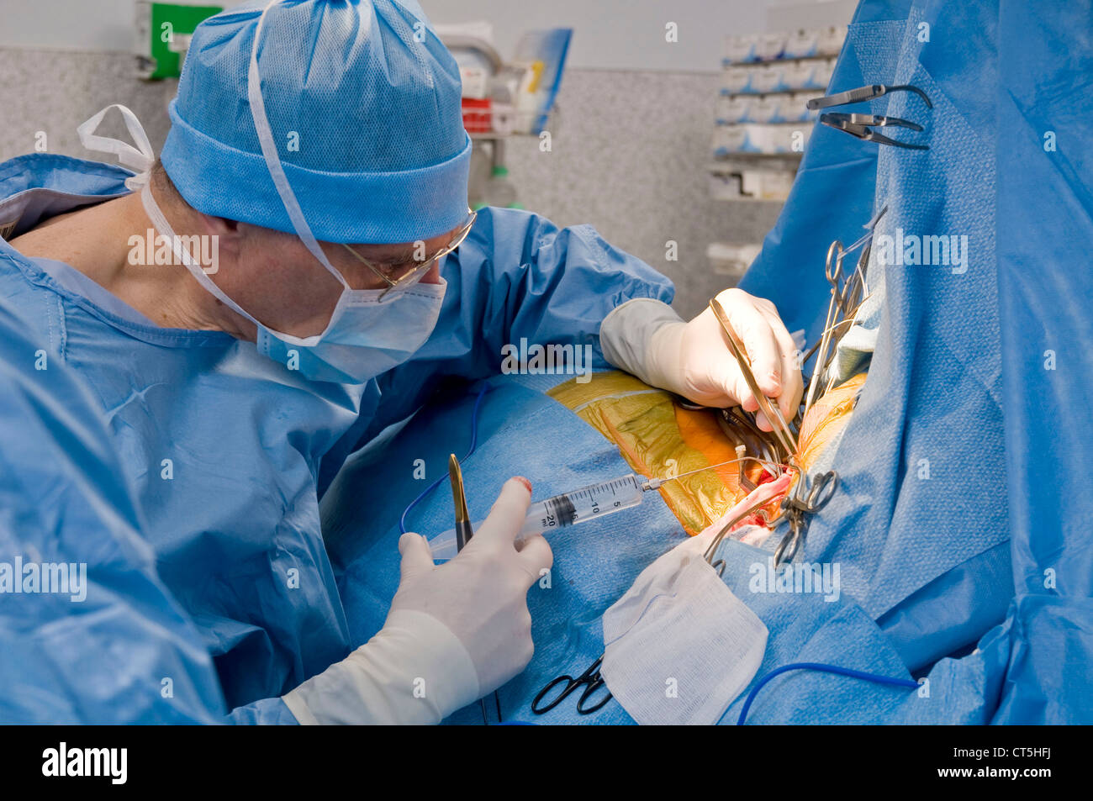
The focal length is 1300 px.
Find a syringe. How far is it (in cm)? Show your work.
Position in the image: (576, 506)
Edge pixels: (432, 549), (779, 466)
Apparent size = √((779 - 432)² + (549 - 466)²) = 357 px
True size ≈ 23.8 cm
Depth = focal length · true size / apparent size = 1300 · 23.8 / 357 = 86.7 cm
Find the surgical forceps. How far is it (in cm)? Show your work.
Position in the image: (463, 539)
Edge pixels: (452, 454), (488, 724)
Apparent size = √((488 - 452)² + (724 - 454)²) = 272 px
True size ≈ 18.0 cm
Depth = focal length · true size / apparent size = 1300 · 18.0 / 272 = 86.0 cm
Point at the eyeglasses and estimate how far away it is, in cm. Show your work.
Position in the image: (418, 268)
Edge pixels: (381, 279), (477, 217)
Apparent size = √((477 - 381)² + (279 - 217)²) = 114 px
True size ≈ 7.9 cm
Depth = focal length · true size / apparent size = 1300 · 7.9 / 114 = 90.1 cm
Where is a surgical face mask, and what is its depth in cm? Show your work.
Position in the image: (346, 329)
Edge pixels: (148, 215), (416, 349)
Apparent size = √((416 - 148)² + (349 - 215)²) = 300 px
True size ≈ 20.9 cm
Depth = focal length · true size / apparent size = 1300 · 20.9 / 300 = 90.6 cm
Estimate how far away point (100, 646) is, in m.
0.64
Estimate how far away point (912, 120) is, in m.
0.75
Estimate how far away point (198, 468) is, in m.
0.81
